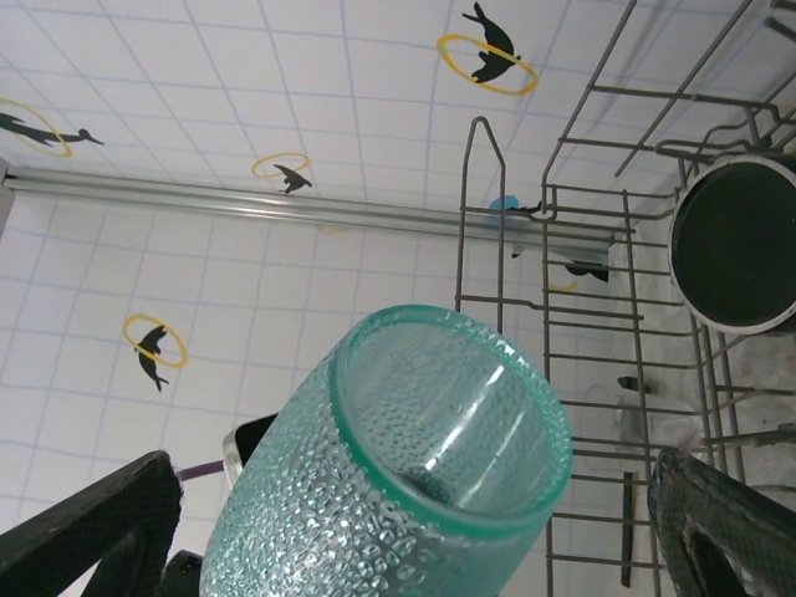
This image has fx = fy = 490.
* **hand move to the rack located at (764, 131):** 282 mm right / 25 mm up / 337 mm forward
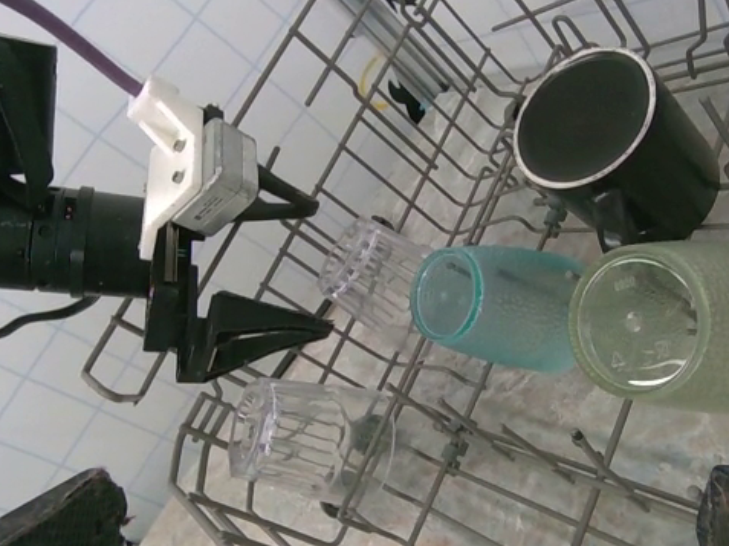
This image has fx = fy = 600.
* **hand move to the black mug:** 97 mm right / 10 mm up / 222 mm forward
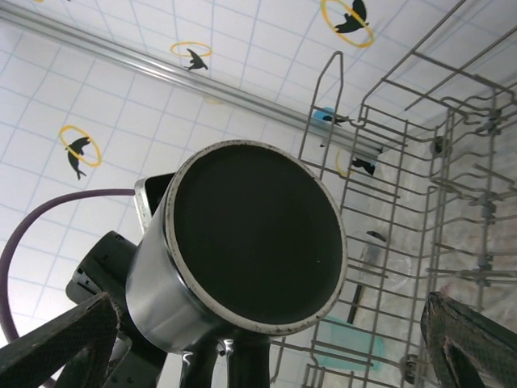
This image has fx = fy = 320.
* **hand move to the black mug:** 10 mm left / 0 mm up / 19 mm forward
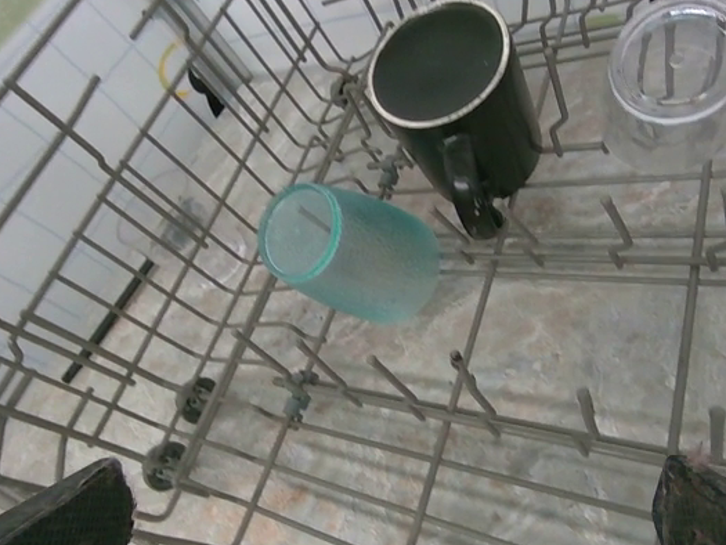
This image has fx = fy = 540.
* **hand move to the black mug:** 30 mm right / 47 mm up / 231 mm forward
